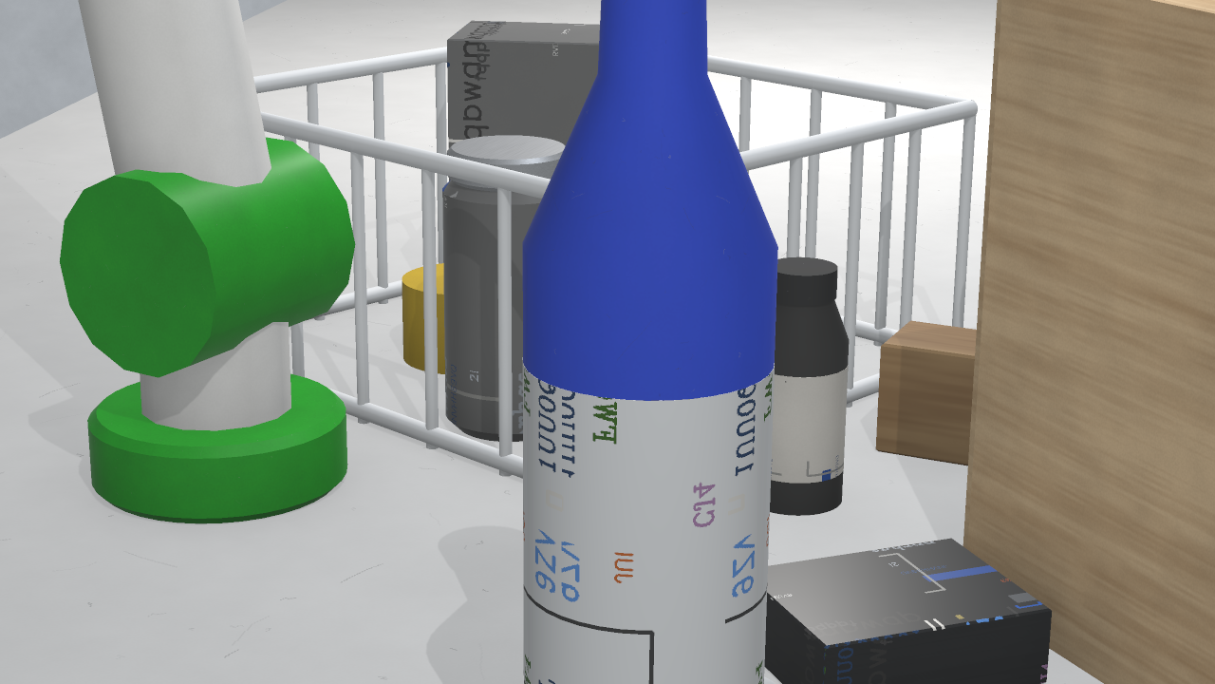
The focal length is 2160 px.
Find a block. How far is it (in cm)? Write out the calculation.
Location: (926, 392)
Endpoints: (921, 458), (929, 323)
Size in the image = √((929 - 921)² + (458 - 323)²) = 135 px
Real size ≈ 6.5 cm
Distance from the camera = focal length × real size / size in the image = 2160 × 6.5 / 135 = 104.0 cm
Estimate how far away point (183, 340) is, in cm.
89.6
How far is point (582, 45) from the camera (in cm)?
112.0
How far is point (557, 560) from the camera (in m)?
0.64
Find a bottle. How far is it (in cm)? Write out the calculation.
Location: (808, 389)
Endpoints: (806, 514), (814, 258)
Size in the image = √((814 - 806)² + (514 - 258)²) = 256 px
Real size ≈ 11.1 cm
Distance from the camera = focal length × real size / size in the image = 2160 × 11.1 / 256 = 93.7 cm
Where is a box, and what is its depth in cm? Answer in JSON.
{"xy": [903, 620], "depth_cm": 76.3}
